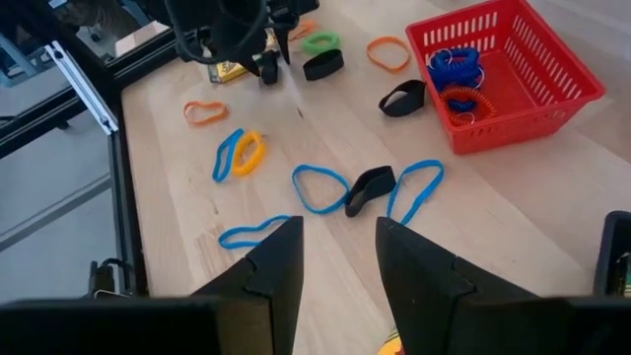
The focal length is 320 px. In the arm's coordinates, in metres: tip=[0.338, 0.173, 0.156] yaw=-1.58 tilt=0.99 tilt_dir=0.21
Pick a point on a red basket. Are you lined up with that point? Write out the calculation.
Red basket: pixel (552, 94)
Where the gripper would land if lowered straight down: (398, 318)
Error right in the image ~ 0.163 m
Error up in the image ~ 0.174 m
Image right, in the arm's axes = (cos(yaw), sin(yaw)) = (cos(-1.58), sin(-1.58)) = (-0.009, -1.000)
Image up, in the arm's axes = (-sin(yaw), cos(yaw)) = (1.000, -0.009)
Move = error right * image right + error up * image up = 0.163 * (-0.009, -1.000) + 0.174 * (1.000, -0.009) = (0.173, -0.165) m
New position = tip + move = (0.338, 0.173) + (0.173, -0.165) = (0.511, 0.008) m
Length of the move = sqrt(0.173**2 + (-0.165)**2) = 0.239 m
Lined up (within 0.02 m)? 0.239 >= 0.02, so no
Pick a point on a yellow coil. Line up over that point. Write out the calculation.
Yellow coil: pixel (249, 154)
Where the gripper would land if lowered straight down: (398, 318)
Error right in the image ~ -0.146 m
Error up in the image ~ 0.190 m
Image right, in the arm's axes = (cos(yaw), sin(yaw)) = (cos(-1.58), sin(-1.58)) = (-0.009, -1.000)
Image up, in the arm's axes = (-sin(yaw), cos(yaw)) = (1.000, -0.009)
Move = error right * image right + error up * image up = -0.146 * (-0.009, -1.000) + 0.190 * (1.000, -0.009) = (0.191, 0.144) m
New position = tip + move = (0.338, 0.173) + (0.191, 0.144) = (0.529, 0.317) m
Length of the move = sqrt(0.191**2 + 0.144**2) = 0.239 m
Lined up before the move (within 0.02 m)? 0.239 >= 0.02, so no
